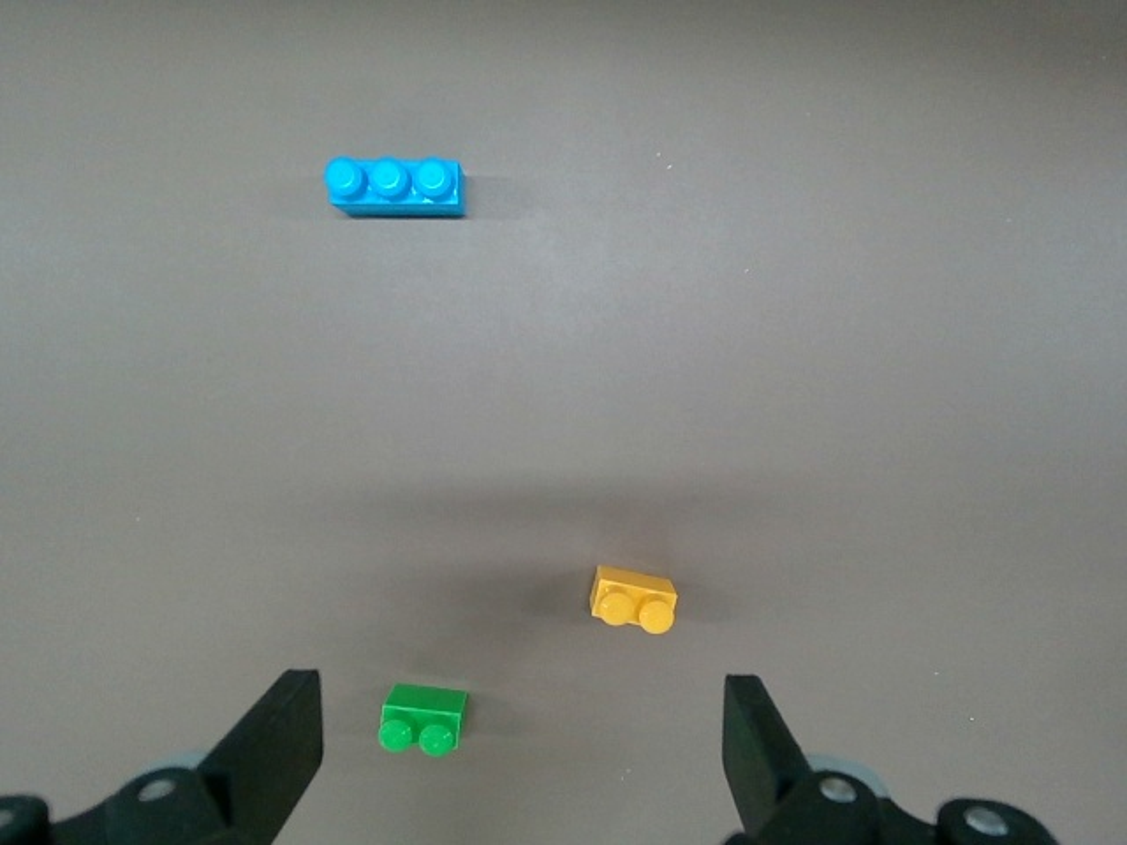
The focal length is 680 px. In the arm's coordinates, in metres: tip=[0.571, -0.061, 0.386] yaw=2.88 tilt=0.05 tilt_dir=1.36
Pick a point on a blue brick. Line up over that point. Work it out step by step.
Blue brick: pixel (395, 183)
Spot straight below the gripper: (555, 440)
Offset right in the image ≈ -0.107 m
Offset up in the image ≈ 0.193 m
Image right, in the arm's axes = (cos(yaw), sin(yaw)) = (cos(2.88), sin(2.88)) = (-0.966, 0.259)
Image up, in the arm's axes = (-sin(yaw), cos(yaw)) = (-0.259, -0.966)
Move = offset right × image right + offset up × image up = -0.107 × (-0.966, 0.259) + 0.193 × (-0.259, -0.966) = (0.053, -0.214) m
Goal = tip + move = (0.571, -0.061) + (0.053, -0.214) = (0.624, -0.275) m
Length of the move = √(0.053² + (-0.214)²) = 0.220 m
Lined up before the move (within 0.02 m)? 0.220 ≥ 0.02, so no
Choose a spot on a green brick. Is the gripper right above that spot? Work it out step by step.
Green brick: pixel (423, 719)
Spot straight below the gripper: (555, 440)
Offset right in the image ≈ -0.107 m
Offset up in the image ≈ -0.211 m
Image right, in the arm's axes = (cos(yaw), sin(yaw)) = (cos(2.88), sin(2.88)) = (-0.966, 0.259)
Image up, in the arm's axes = (-sin(yaw), cos(yaw)) = (-0.259, -0.966)
Move = offset right × image right + offset up × image up = -0.107 × (-0.966, 0.259) + (-0.211) × (-0.259, -0.966) = (0.158, 0.176) m
Goal = tip + move = (0.571, -0.061) + (0.158, 0.176) = (0.729, 0.115) m
Length of the move = √(0.158² + 0.176²) = 0.237 m
Lined up (within 0.02 m)? 0.237 ≥ 0.02, so no
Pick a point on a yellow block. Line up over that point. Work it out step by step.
Yellow block: pixel (634, 601)
Spot straight below the gripper: (555, 440)
Offset right in the image ≈ 0.060 m
Offset up in the image ≈ -0.120 m
Image right, in the arm's axes = (cos(yaw), sin(yaw)) = (cos(2.88), sin(2.88)) = (-0.966, 0.259)
Image up, in the arm's axes = (-sin(yaw), cos(yaw)) = (-0.259, -0.966)
Move = offset right × image right + offset up × image up = 0.060 × (-0.966, 0.259) + (-0.120) × (-0.259, -0.966) = (-0.027, 0.131) m
Goal = tip + move = (0.571, -0.061) + (-0.027, 0.131) = (0.544, 0.070) m
Length of the move = √((-0.027)² + 0.131²) = 0.134 m
Lined up before the move (within 0.02 m)? 0.134 ≥ 0.02, so no
